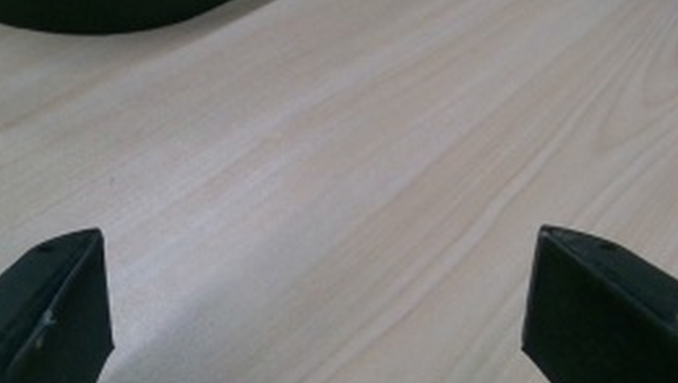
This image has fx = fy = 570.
Input: How far is the spot at (410, 290) beyond the spot at (24, 334) as seen from the camera in inches? Round it. Digits only.
Output: 4
Input: How far away from the viewer does the spot at (241, 50) sit in inches? Round it. Digits only.
Output: 7
Input: Find the real distance, not the image one, between the spot at (24, 334) and the spot at (410, 290). In inches, please. Round it. Digits only.
Output: 4
Input: Identify the one closer to the camera: the spot at (147, 282) or the spot at (517, 340).
Output: spot at (147, 282)
Input: distance camera the spot at (478, 19)
In inches, please. Round it. Digits only.
Output: 9
Input: I need to know: is the spot at (569, 16) over 20 in from the camera?
Output: No.
Input: Give me the direct distance from the spot at (569, 16) to the spot at (478, 19). In inches, please. Round it. Digits only.
Output: 2
